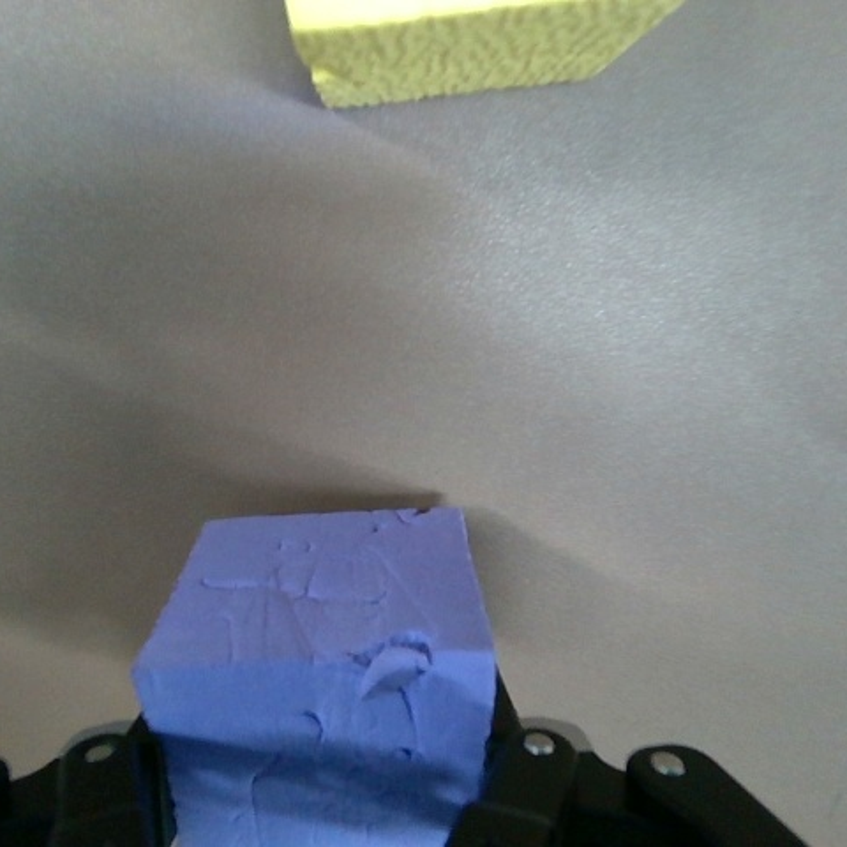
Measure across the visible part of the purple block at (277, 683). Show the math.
Actual size ≈ 6.0 cm
Opposite edges: (137, 689), (495, 674)
Apparent size = √((495 − 137)² + (689 − 674)²) = 358 px
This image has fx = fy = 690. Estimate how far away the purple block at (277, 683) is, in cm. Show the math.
Distance from the camera = focal length × actual size / apparent size = 690 × 6.0 / 358 = 11.6 cm
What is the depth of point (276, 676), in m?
0.11
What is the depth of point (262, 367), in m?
0.17
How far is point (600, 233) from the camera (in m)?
0.16
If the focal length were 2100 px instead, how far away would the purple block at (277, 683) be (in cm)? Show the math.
Distance from the camera = focal length × actual size / apparent size = 2100 × 6.0 / 358 = 35.2 cm
